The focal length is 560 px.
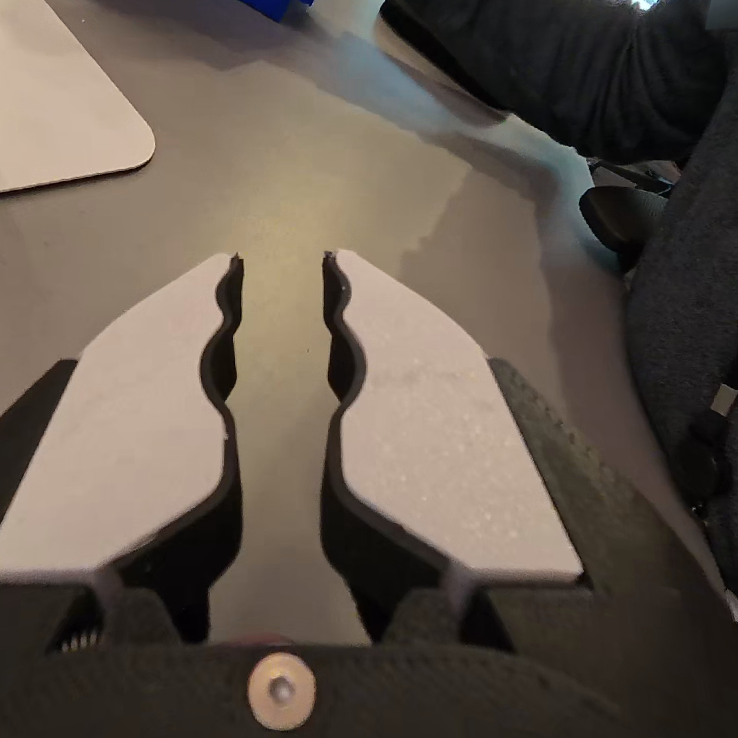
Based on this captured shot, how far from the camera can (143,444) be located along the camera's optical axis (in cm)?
7.5

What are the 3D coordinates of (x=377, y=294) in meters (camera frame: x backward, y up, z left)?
(-0.110, 0.015, -0.001)

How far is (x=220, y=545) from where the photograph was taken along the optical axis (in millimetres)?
73

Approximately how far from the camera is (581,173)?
599 mm

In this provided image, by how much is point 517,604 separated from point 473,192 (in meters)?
0.413

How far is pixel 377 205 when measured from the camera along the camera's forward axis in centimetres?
35.8

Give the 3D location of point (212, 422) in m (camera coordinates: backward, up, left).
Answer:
(-0.080, -0.007, 0.023)

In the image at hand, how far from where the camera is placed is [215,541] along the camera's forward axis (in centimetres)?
7.2

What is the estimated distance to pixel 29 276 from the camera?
198mm

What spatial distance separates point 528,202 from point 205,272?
16.71 inches

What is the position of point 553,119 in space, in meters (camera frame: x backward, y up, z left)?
(-0.507, 0.227, -0.162)

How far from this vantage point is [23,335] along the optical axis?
7.34 inches

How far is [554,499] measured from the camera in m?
0.077

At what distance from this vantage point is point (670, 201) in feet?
1.370
